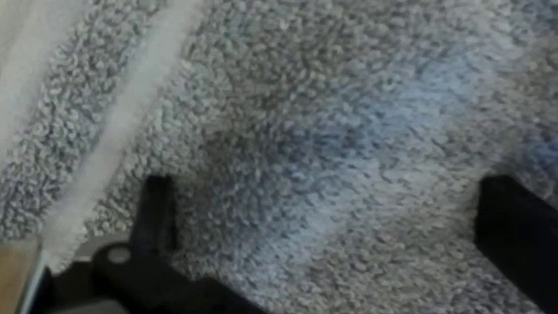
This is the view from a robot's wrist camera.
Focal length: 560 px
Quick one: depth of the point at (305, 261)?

6.6 in

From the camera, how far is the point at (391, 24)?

5.8 in

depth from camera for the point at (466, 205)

6.5 in

